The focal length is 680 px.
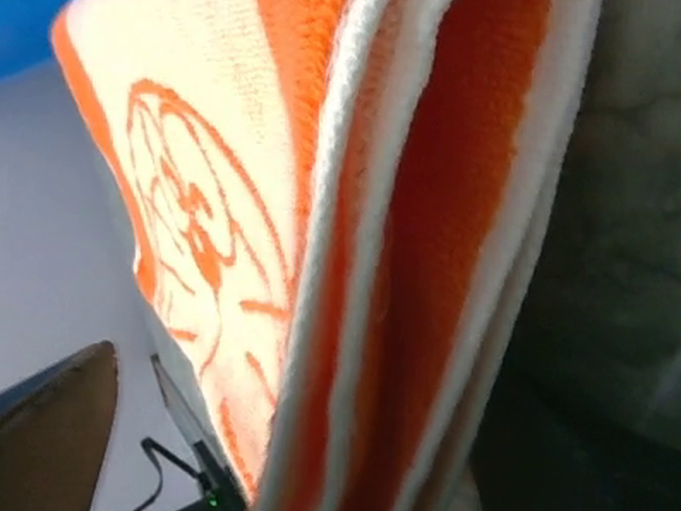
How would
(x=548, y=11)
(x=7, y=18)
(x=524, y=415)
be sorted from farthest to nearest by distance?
1. (x=7, y=18)
2. (x=524, y=415)
3. (x=548, y=11)

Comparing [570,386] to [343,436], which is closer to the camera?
[343,436]

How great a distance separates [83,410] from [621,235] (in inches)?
3.87

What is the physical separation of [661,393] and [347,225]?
0.198 ft

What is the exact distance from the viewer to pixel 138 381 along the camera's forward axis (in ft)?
2.632

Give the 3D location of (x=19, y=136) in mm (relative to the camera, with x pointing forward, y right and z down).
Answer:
(686, -332, -123)

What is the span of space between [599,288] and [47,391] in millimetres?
92

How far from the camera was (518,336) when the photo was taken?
0.133 m

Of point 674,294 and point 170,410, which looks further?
point 170,410

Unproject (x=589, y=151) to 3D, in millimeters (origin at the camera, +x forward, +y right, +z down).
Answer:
(103, 37, -15)

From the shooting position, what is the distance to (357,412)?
94 mm

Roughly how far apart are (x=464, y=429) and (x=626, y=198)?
0.041m

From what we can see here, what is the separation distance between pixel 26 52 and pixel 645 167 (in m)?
0.416

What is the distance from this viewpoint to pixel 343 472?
0.095m

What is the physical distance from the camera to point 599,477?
80mm

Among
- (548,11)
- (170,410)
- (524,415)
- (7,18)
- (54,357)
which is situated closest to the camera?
(548,11)

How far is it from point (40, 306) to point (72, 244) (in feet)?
0.255

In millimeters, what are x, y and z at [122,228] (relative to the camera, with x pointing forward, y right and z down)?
(709, -232, -28)

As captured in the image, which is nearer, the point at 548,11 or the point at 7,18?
the point at 548,11

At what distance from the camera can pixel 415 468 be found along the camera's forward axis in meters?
0.096

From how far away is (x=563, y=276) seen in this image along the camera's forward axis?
0.116 metres

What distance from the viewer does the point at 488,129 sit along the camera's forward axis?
0.279 feet

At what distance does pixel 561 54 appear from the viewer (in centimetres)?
8.0
